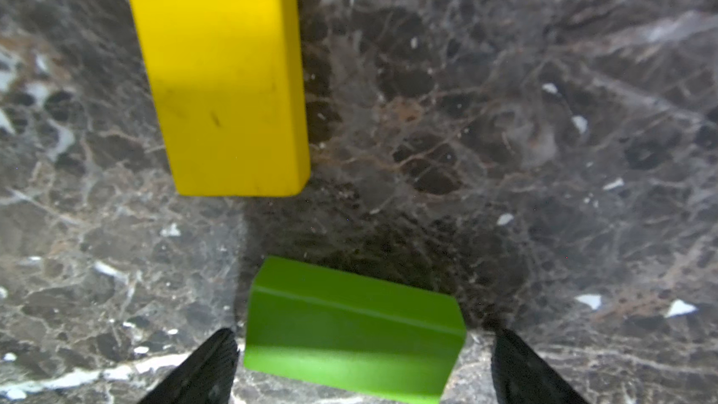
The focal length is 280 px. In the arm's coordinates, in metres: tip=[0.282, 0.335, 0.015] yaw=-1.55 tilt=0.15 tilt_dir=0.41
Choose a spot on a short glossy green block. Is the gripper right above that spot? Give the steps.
Short glossy green block: pixel (351, 337)
Where the gripper would land: (364, 337)
Offset right in the picture ≈ -0.003 m
Offset up in the picture ≈ 0.015 m
Picture right, in the arm's axes = (cos(yaw), sin(yaw)) = (cos(-1.55), sin(-1.55)) = (0.021, -1.000)
Picture up, in the arm's axes = (-sin(yaw), cos(yaw)) = (1.000, 0.021)
Move = offset right × picture right + offset up × picture up = -0.003 × (0.021, -1.000) + 0.015 × (1.000, 0.021) = (0.015, 0.003) m
Target = tip + move = (0.282, 0.335) + (0.015, 0.003) = (0.297, 0.338) m
Distance to move = √(0.015² + 0.003²) = 0.015 m
Lined up (within 0.02 m)? 0.015 < 0.02, so yes
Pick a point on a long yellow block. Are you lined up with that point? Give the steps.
Long yellow block: pixel (219, 58)
Where the gripper would land: (364, 337)
Offset right in the picture ≈ -0.028 m
Offset up in the picture ≈ 0.082 m
Picture right, in the arm's axes = (cos(yaw), sin(yaw)) = (cos(-1.55), sin(-1.55)) = (0.021, -1.000)
Picture up, in the arm's axes = (-sin(yaw), cos(yaw)) = (1.000, 0.021)
Move = offset right × picture right + offset up × picture up = -0.028 × (0.021, -1.000) + 0.082 × (1.000, 0.021) = (0.081, 0.030) m
Target = tip + move = (0.282, 0.335) + (0.081, 0.030) = (0.363, 0.365) m
Distance to move = √(0.081² + 0.030²) = 0.086 m
Lined up (within 0.02 m)? 0.086 ≥ 0.02, so no
